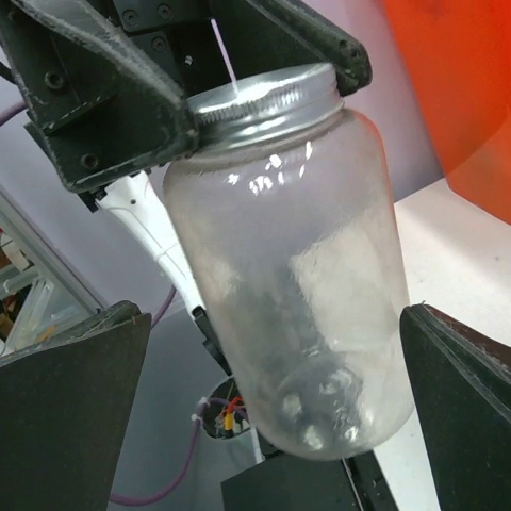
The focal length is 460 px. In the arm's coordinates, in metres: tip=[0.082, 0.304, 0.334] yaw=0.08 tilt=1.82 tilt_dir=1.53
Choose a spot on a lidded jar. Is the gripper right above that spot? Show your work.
Lidded jar: pixel (292, 266)
Where the gripper would land: (272, 311)
Error right in the image: about 0.014 m
Error up in the image: about -0.005 m (measured in the arm's xy plane; from this camera angle, the point appears above the landing spot)
Image right, in the arm's axes = (cos(yaw), sin(yaw)) = (cos(0.08), sin(0.08)) = (0.997, 0.080)
Image up, in the arm's axes = (-sin(yaw), cos(yaw)) = (-0.080, 0.997)
Move = error right * image right + error up * image up = 0.014 * (0.997, 0.080) + (-0.005) * (-0.080, 0.997) = (0.014, -0.004) m
New position = tip + move = (0.082, 0.304) + (0.014, -0.004) = (0.096, 0.300) m
Distance to move = sqrt(0.014^2 + (-0.004)^2) = 0.015 m
Lined up (within 0.02 m)? 0.015 < 0.02, so yes
